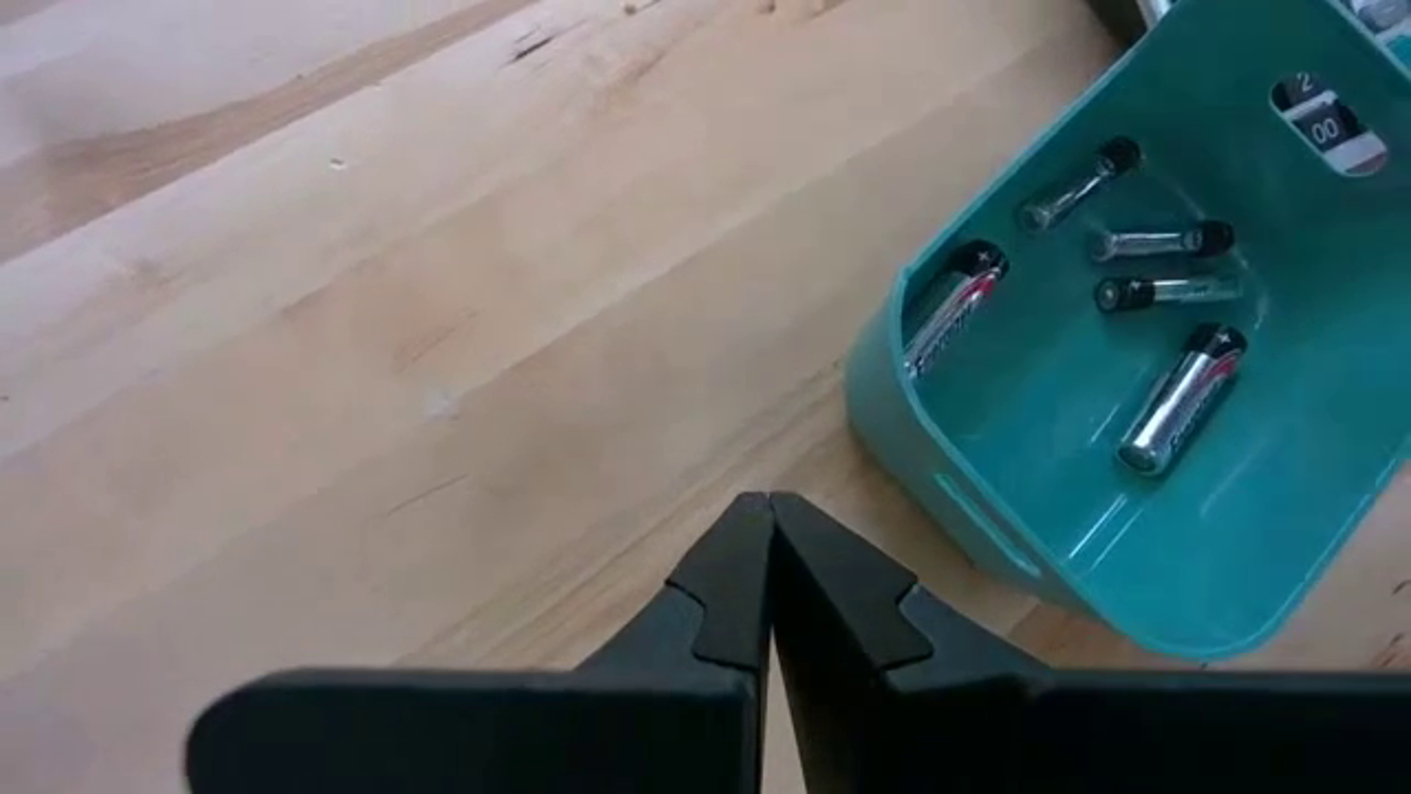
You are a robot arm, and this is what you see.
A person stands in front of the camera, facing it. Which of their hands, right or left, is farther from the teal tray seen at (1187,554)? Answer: right
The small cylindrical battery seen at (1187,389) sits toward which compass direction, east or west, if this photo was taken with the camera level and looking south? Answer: west
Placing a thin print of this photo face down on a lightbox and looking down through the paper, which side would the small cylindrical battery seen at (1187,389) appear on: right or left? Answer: left
